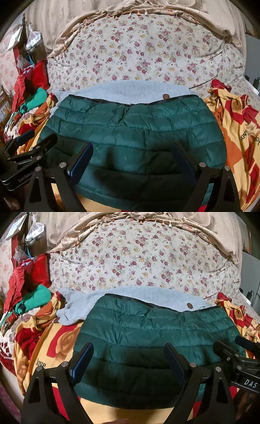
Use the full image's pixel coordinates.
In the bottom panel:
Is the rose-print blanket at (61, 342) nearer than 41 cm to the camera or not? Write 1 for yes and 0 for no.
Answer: 1
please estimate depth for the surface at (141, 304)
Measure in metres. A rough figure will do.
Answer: ~0.25 m
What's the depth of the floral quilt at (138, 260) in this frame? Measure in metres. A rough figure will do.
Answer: ~0.47 m
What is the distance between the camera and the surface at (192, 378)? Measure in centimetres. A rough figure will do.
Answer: ~5 cm
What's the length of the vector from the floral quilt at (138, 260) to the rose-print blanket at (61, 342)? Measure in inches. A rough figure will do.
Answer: ~20 in
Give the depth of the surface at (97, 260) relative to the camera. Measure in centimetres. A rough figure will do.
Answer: ~50 cm
